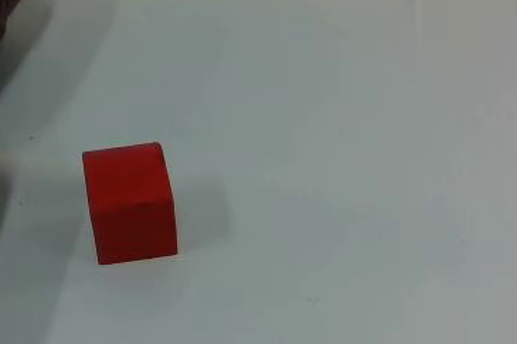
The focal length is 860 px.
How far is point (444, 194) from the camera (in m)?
0.537
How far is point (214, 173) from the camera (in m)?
0.562
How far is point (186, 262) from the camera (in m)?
0.513
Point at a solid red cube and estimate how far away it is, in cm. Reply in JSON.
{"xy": [128, 187], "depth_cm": 48.3}
